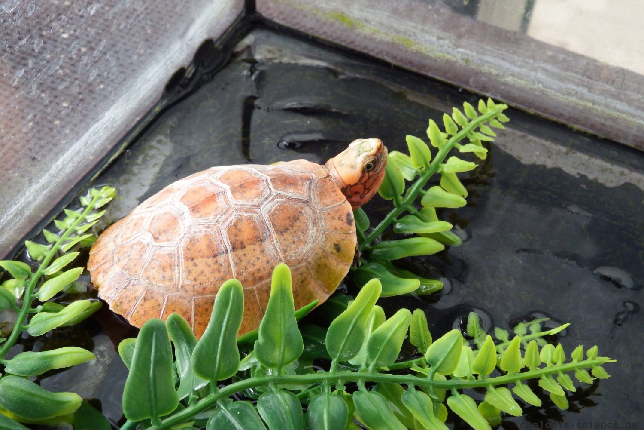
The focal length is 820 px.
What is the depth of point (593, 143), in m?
0.516
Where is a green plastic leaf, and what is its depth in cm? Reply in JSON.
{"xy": [279, 325], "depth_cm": 32.3}
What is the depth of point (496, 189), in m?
0.488
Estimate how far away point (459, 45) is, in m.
0.543
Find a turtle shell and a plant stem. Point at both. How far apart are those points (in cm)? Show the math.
Turtle shell: at (226, 243), depth ≈ 39.4 cm
Plant stem: at (427, 176), depth ≈ 43.7 cm
Offset in the image plane ≈ 10.7 cm
Depth offset = 43.7 - 39.4 = 4.3 cm
Total distance = √(offset in the image plane² + depth offset²) = √(10.7² + 4.3²) = 11.5 cm
